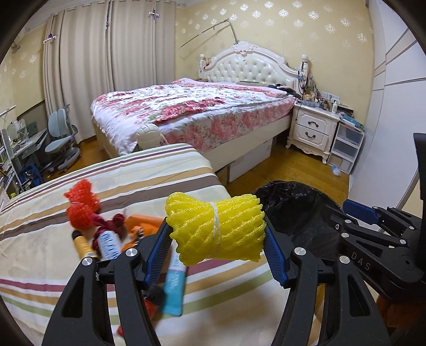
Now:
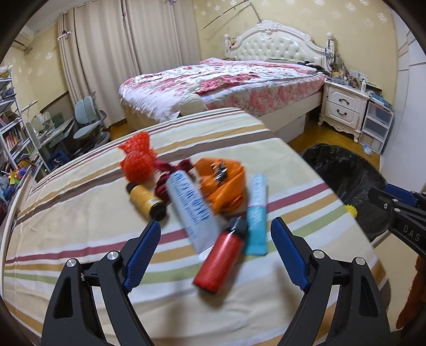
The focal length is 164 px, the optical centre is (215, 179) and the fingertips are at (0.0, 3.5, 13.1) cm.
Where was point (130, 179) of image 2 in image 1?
[74, 227]
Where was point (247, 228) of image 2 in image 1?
[163, 291]
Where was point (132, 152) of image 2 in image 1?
[74, 203]
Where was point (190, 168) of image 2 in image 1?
[122, 223]
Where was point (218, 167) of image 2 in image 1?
[136, 234]
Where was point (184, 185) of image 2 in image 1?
[110, 246]
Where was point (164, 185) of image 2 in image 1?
[97, 241]
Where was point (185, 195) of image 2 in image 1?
[111, 256]
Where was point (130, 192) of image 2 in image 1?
[74, 240]
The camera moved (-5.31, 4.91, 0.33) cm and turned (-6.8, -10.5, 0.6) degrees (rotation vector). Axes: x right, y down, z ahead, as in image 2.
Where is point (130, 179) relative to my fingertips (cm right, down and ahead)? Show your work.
In image 1: (74, 227)
Lens distortion: too large to triangulate
Estimated depth ~ 19.9 cm
Right of the camera ~ -11.5 cm
Down from the camera ~ 0.1 cm
From the fingertips = (right, down, depth) - fingertips = (-11.5, 0.1, 19.9) - (0.0, 3.5, 13.1) = (-11.5, -3.4, 6.8) cm
Would the fingertips close on that exact spot? no
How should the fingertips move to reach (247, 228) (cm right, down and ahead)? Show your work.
In image 1: (163, 291)
Lens distortion: too large to triangulate
Estimated depth ~ 13.7 cm
Right of the camera ~ 2.8 cm
Down from the camera ~ 4.4 cm
From the fingertips = (right, down, depth) - fingertips = (2.8, 4.4, 13.7) - (0.0, 3.5, 13.1) = (2.8, 0.9, 0.6) cm
Would the fingertips close on that exact spot? maybe
